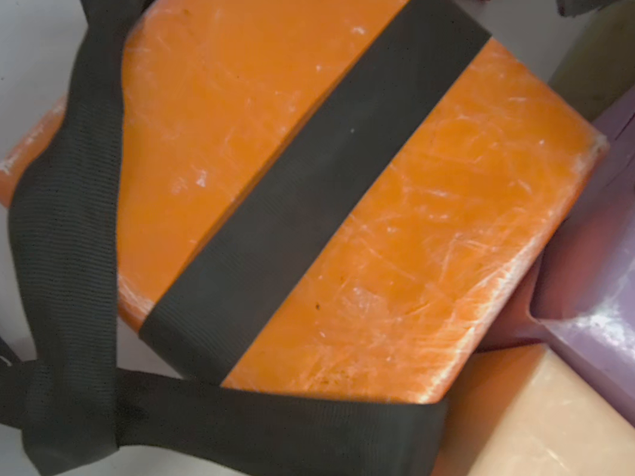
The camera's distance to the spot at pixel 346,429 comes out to 11 cm.
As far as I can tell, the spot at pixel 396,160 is 13 cm from the camera.
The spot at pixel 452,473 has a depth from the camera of 13 cm.
